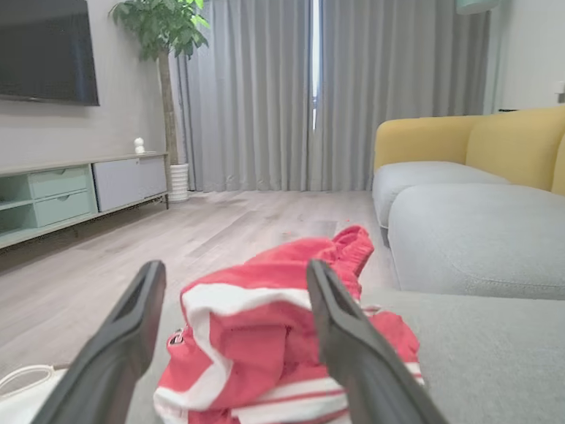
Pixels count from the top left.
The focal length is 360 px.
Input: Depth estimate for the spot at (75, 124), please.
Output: Estimated at 2452 mm.
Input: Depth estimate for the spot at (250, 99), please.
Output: Estimated at 3919 mm.
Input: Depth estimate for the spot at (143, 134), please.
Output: Estimated at 3301 mm.
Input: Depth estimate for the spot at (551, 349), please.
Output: Estimated at 359 mm.
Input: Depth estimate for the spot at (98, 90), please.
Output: Estimated at 2569 mm.
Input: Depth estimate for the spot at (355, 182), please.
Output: Estimated at 3871 mm.
